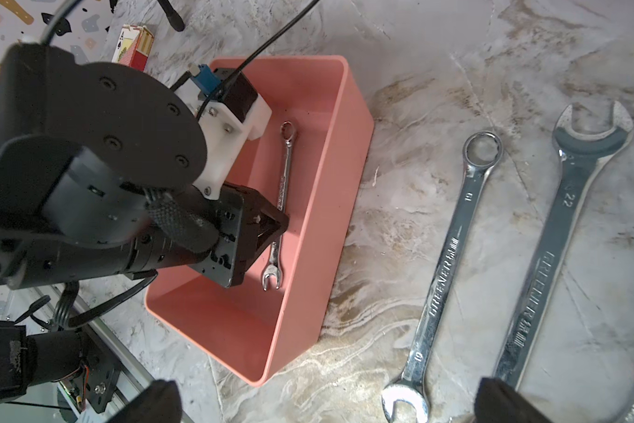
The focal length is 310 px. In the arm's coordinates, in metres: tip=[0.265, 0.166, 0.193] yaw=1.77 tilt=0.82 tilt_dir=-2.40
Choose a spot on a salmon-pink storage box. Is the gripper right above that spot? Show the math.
Salmon-pink storage box: pixel (244, 332)
Spot straight below the gripper: (441, 331)
Error right in the image ≈ -0.173 m
Error up in the image ≈ -0.009 m
Image right, in the arm's axes = (cos(yaw), sin(yaw)) = (cos(1.77), sin(1.77)) = (-0.198, 0.980)
Image up, in the arm's axes = (-sin(yaw), cos(yaw)) = (-0.980, -0.198)
Move = error right * image right + error up * image up = -0.173 * (-0.198, 0.980) + (-0.009) * (-0.980, -0.198) = (0.043, -0.168) m
New position = tip + move = (0.265, 0.166) + (0.043, -0.168) = (0.308, -0.002) m
Distance to move = sqrt(0.043^2 + (-0.168)^2) = 0.173 m
Lined up (within 0.02 m)? 0.173 >= 0.02, so no
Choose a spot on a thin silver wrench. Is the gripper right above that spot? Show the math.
Thin silver wrench: pixel (287, 130)
Spot straight below the gripper: (441, 331)
Error right in the image ≈ -0.147 m
Error up in the image ≈ 0.187 m
Image right, in the arm's axes = (cos(yaw), sin(yaw)) = (cos(1.77), sin(1.77)) = (-0.198, 0.980)
Image up, in the arm's axes = (-sin(yaw), cos(yaw)) = (-0.980, -0.198)
Move = error right * image right + error up * image up = -0.147 * (-0.198, 0.980) + 0.187 * (-0.980, -0.198) = (-0.154, -0.181) m
New position = tip + move = (0.265, 0.166) + (-0.154, -0.181) = (0.111, -0.015) m
Distance to move = sqrt((-0.154)^2 + (-0.181)^2) = 0.238 m
Lined up (within 0.02 m)? 0.238 >= 0.02, so no
